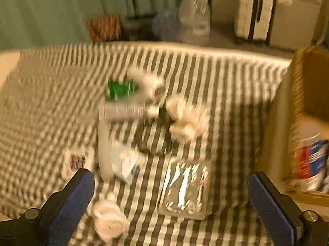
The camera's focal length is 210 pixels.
The checked blanket located at <225, 240> lies at a distance from the blue-and-red pack located at <311, 161> of about 0.158 m.
The estimated width of the foil pouch located at <185, 187> is 0.071 m.
Relative to the camera, the checked blanket located at <225, 240> sits at a depth of 0.244 m.
The blue-and-red pack located at <311, 161> lies at roughly 0.213 m from the camera.
